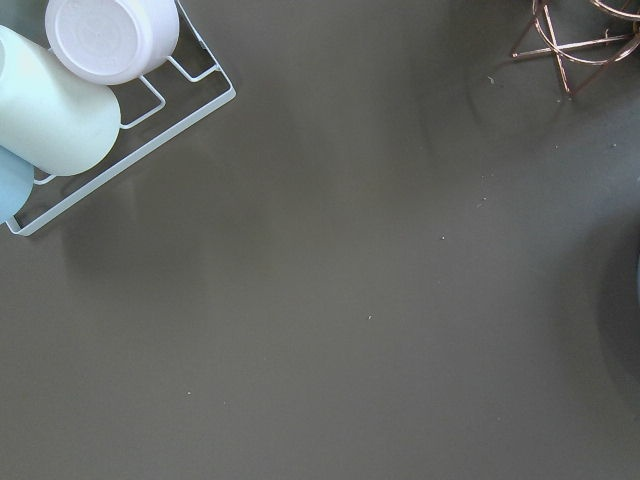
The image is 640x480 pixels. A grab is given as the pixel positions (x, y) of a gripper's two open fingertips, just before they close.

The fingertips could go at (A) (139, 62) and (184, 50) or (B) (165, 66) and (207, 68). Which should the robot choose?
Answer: B

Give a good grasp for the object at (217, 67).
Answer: [[182, 90], [192, 7]]

